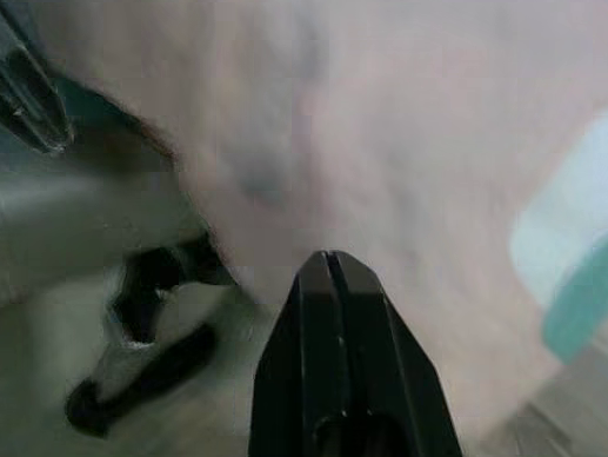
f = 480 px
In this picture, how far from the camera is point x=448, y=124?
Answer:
around 5.7 in
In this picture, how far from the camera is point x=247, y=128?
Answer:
around 6.3 in
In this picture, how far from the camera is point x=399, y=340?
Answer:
around 3.0 in
